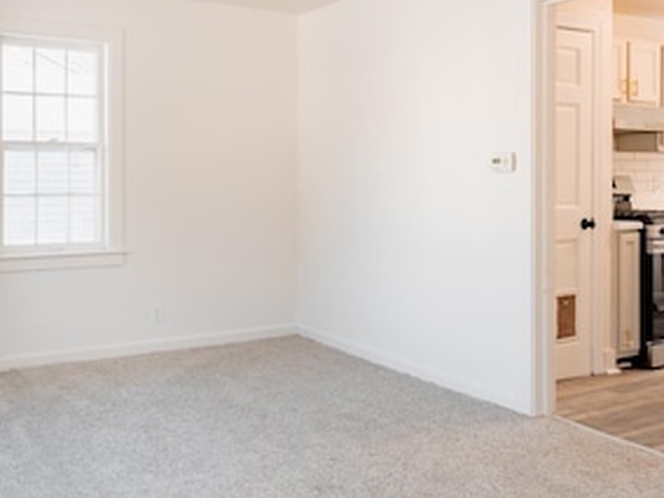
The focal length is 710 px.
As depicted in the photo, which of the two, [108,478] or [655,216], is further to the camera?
[655,216]

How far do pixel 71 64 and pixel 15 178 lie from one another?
86 centimetres

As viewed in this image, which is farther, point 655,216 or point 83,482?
point 655,216

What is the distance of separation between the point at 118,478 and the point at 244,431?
762 millimetres

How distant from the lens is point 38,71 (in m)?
4.22

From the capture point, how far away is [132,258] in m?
4.68

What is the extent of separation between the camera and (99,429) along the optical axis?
3334 millimetres

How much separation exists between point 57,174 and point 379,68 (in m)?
2.23

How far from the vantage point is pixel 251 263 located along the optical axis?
5278 mm

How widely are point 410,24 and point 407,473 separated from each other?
267 cm

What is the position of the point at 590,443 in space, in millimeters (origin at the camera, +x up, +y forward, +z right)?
(-864, 3657, 1124)

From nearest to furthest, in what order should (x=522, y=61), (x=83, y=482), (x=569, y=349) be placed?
(x=83, y=482), (x=522, y=61), (x=569, y=349)

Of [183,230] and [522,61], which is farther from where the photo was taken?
[183,230]

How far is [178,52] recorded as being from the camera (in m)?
4.76

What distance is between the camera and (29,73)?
4178mm

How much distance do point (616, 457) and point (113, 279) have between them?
9.69 ft

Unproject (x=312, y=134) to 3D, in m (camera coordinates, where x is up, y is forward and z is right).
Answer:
(0.86, 5.31, -0.17)

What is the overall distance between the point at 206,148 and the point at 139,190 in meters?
0.61

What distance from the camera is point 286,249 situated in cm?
546

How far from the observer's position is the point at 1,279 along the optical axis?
4.13 meters

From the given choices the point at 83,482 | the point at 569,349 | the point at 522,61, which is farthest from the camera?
the point at 569,349

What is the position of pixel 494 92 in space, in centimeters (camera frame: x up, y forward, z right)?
(86, 403, 84)

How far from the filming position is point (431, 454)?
3.35m
